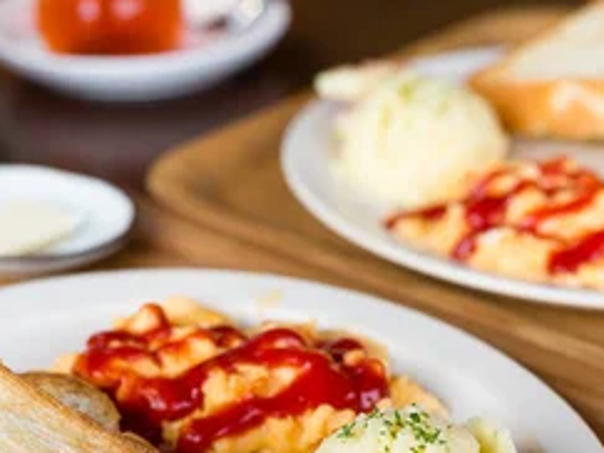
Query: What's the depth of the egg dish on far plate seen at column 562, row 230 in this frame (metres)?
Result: 0.614 m
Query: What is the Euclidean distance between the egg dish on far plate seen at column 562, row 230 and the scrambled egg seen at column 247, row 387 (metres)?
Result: 0.142 m
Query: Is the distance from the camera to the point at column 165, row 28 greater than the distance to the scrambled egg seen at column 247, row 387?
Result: Yes
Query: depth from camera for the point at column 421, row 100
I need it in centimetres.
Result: 67.2 cm
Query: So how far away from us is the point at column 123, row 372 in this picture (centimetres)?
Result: 54.9 cm
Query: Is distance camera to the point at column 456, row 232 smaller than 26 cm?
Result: No
